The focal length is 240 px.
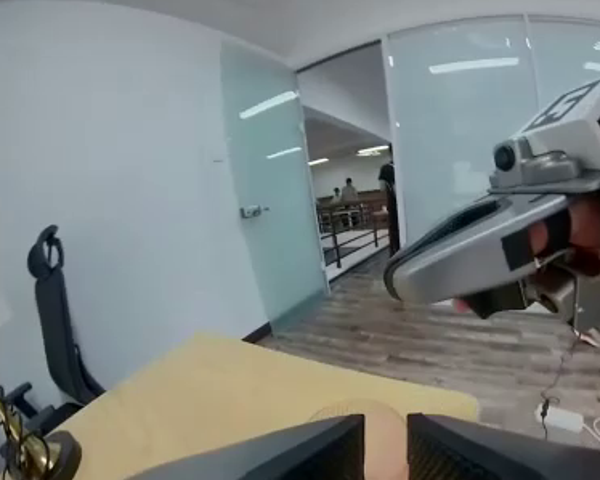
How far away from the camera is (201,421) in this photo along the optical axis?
279 millimetres

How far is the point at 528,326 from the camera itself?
111.2 cm

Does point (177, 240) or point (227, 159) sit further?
point (227, 159)

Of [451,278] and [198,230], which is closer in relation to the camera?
[451,278]

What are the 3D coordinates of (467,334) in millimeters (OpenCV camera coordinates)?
(1116, 616, 1281)

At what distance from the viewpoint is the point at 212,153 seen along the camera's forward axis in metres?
1.744

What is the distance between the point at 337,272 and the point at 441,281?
2994mm

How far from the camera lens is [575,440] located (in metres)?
0.325

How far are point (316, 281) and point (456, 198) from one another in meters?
1.483

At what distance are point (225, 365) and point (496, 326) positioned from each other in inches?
68.98

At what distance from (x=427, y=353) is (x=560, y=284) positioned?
4.825 ft

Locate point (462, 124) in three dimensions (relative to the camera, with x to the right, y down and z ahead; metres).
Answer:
(1.086, -0.905, 1.469)

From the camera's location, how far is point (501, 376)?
0.834 meters

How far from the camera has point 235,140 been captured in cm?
187.0

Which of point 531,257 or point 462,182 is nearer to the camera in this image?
point 531,257

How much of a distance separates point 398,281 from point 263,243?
1.907 meters

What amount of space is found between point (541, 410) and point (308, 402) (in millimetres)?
1194

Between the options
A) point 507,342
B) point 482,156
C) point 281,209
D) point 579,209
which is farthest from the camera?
point 281,209

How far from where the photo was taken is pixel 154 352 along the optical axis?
4.357ft

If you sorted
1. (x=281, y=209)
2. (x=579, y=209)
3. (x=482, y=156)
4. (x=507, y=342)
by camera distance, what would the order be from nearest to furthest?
(x=579, y=209)
(x=507, y=342)
(x=482, y=156)
(x=281, y=209)

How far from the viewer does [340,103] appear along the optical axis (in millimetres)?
2982

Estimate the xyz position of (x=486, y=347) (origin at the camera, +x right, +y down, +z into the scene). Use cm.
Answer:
(113.5, 63.8, 109.1)

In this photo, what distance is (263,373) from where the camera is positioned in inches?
14.18
